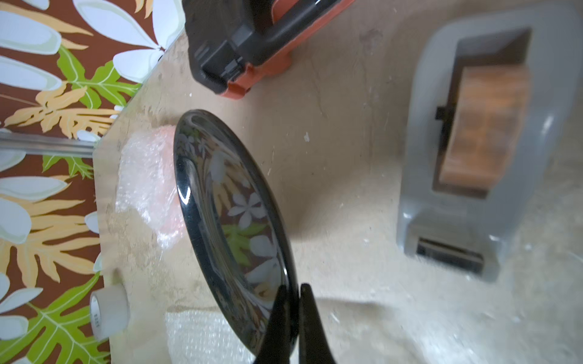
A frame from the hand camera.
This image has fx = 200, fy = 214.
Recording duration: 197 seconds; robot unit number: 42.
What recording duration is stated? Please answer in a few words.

197 seconds

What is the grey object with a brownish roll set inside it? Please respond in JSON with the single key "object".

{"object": "tape dispenser"}

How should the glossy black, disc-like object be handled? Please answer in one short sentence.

It should be gripped firmly but gently by its rim to avoid dropping or scratching it.

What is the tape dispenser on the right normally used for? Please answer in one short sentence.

It is normally used to hold a roll of adhesive tape so that pieces can be pulled off and cut.

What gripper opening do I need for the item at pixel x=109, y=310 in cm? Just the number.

8

